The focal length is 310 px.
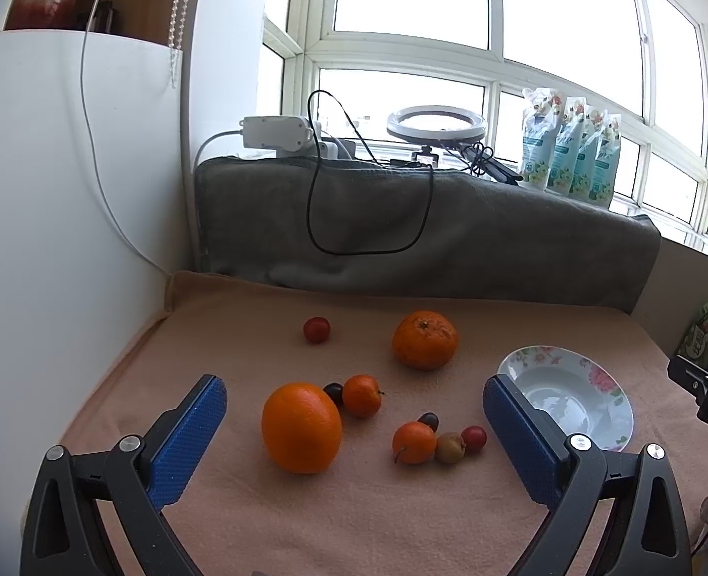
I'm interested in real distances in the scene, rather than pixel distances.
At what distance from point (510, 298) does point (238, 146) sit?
50.6 cm

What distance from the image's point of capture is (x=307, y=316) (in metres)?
0.420

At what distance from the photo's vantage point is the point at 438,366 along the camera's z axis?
327mm

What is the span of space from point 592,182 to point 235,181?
2.378 ft

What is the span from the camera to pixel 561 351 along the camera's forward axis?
1.062ft

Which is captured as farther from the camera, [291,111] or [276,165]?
[291,111]

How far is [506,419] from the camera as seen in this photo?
86 millimetres

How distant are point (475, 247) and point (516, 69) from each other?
100.2cm

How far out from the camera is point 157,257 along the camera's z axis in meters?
0.369

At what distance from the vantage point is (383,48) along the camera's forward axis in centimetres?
86.6

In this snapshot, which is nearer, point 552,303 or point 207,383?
point 207,383

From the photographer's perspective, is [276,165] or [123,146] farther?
[276,165]

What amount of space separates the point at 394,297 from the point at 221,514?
0.356 metres

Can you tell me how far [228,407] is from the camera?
0.274 metres

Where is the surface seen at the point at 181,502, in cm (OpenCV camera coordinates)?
(-13.7, 16.9, 17.3)

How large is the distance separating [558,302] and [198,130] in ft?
2.165

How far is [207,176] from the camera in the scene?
1.298 ft

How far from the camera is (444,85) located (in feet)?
3.150

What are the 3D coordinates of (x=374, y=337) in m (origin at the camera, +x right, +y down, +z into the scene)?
(0.026, 0.063, 0.391)

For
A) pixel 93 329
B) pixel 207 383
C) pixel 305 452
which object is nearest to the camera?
pixel 207 383

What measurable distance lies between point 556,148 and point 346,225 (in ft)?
1.644

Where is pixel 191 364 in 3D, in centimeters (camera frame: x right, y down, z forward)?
(-18.8, 8.8, 31.8)

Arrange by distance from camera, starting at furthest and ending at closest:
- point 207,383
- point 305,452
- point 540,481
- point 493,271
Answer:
point 493,271
point 305,452
point 207,383
point 540,481
